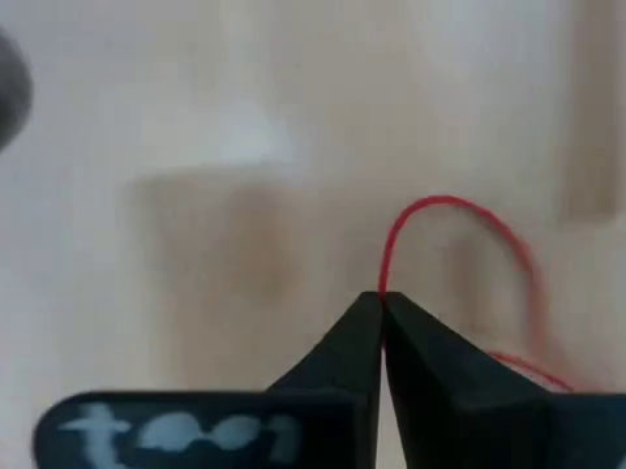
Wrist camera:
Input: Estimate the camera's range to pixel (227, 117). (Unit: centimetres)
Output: It's roughly 11.2 cm from the lens.
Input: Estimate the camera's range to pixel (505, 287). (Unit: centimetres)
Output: It's roughly 10.7 cm from the lens.
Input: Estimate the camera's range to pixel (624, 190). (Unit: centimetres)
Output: It's roughly 9.6 cm from the lens.
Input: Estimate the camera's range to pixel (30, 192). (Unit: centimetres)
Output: It's roughly 12.9 cm from the lens.
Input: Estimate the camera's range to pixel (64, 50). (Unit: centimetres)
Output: It's roughly 11.7 cm from the lens.
